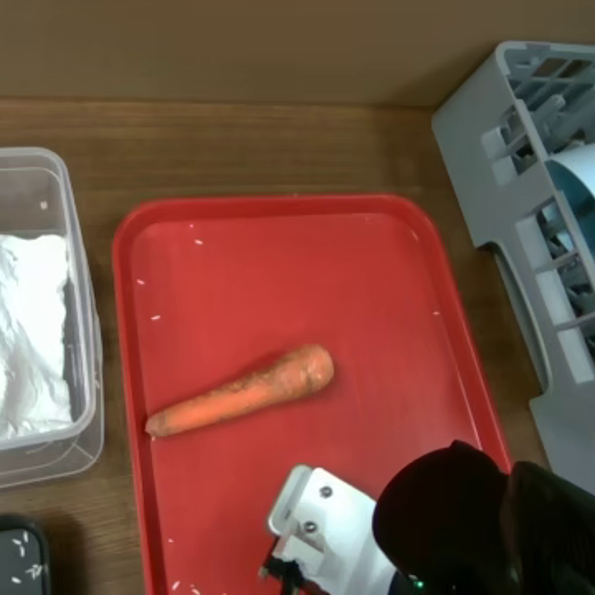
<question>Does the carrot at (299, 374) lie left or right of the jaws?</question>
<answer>Right</answer>
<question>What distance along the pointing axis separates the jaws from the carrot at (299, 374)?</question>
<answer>Roughly 0.261 m</answer>
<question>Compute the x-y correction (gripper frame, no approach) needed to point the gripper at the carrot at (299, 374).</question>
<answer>0.039 m right / 0.152 m down</answer>
